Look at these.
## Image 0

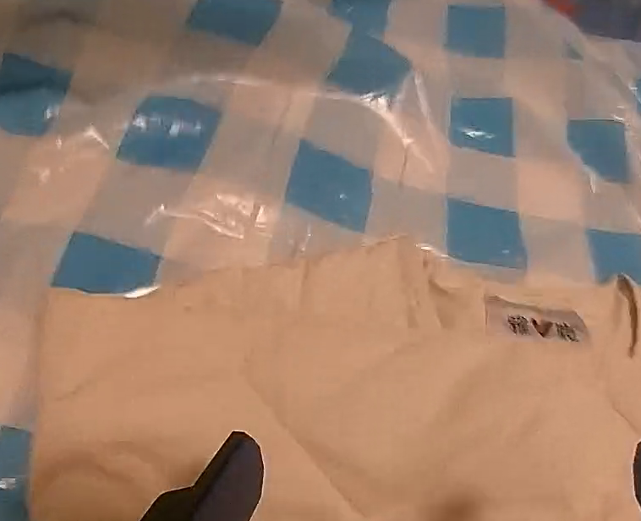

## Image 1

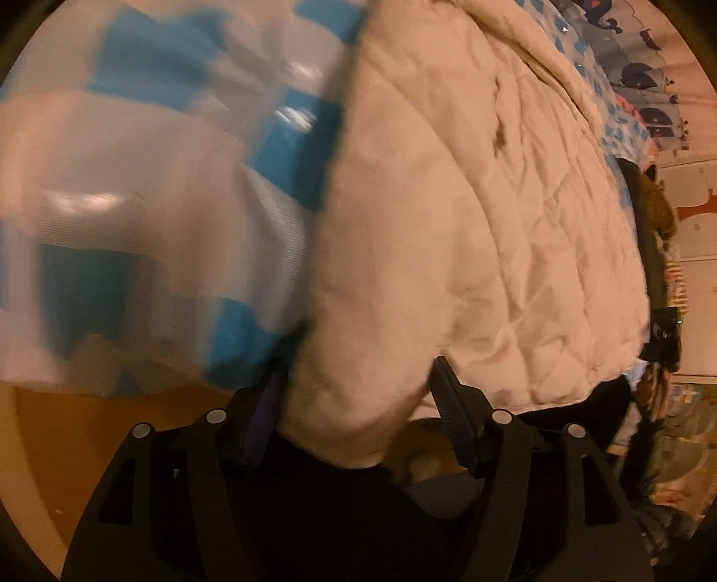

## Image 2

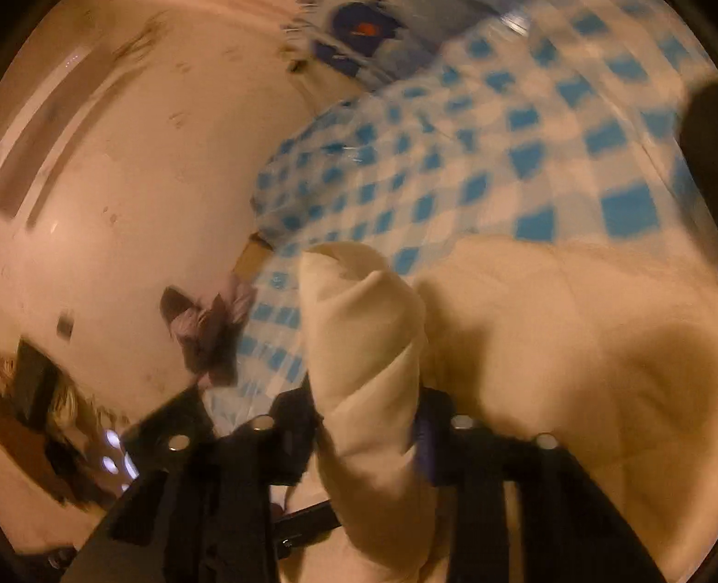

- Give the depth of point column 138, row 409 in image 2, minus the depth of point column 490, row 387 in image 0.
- 0.638 m
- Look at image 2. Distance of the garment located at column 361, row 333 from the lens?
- 0.094 m
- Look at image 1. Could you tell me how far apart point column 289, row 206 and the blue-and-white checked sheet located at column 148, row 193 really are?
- 0.060 m
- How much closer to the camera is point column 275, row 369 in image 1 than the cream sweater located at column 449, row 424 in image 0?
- 0.127 m
